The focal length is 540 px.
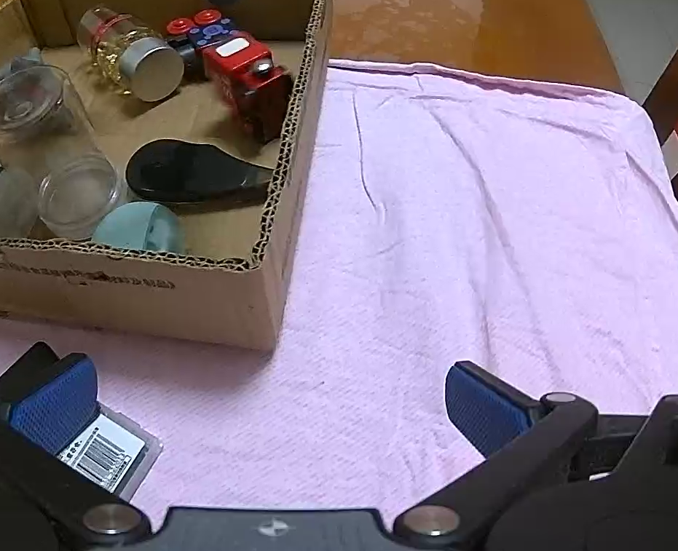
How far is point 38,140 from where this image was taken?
20.6 cm

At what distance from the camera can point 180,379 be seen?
0.820 feet

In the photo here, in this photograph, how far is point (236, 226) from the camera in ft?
0.91

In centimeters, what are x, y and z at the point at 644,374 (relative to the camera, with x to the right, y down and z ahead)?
(16.1, 5.4, 24.9)

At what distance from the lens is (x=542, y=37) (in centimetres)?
40.7

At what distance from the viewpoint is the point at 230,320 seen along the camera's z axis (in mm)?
225

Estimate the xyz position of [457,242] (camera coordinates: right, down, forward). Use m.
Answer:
(0.065, -0.017, 0.290)

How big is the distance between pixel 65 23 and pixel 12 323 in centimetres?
24.8

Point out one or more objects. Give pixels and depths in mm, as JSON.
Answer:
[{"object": "cardboard box", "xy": [159, 280], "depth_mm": 203}, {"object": "gold-filled jar", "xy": [128, 58], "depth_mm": 299}, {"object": "pink cloth", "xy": [474, 210], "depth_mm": 302}, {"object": "small barcoded case", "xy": [110, 455], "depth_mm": 219}]

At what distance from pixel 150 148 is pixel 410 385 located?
0.19 metres

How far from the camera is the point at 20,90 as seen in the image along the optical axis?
206mm

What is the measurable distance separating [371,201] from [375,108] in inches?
3.11

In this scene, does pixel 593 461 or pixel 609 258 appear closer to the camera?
pixel 593 461

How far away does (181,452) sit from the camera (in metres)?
0.23

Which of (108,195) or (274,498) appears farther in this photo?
(108,195)

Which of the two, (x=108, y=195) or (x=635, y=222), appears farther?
(x=635, y=222)

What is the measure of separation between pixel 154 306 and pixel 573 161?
0.878ft

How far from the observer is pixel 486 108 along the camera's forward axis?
0.35 m
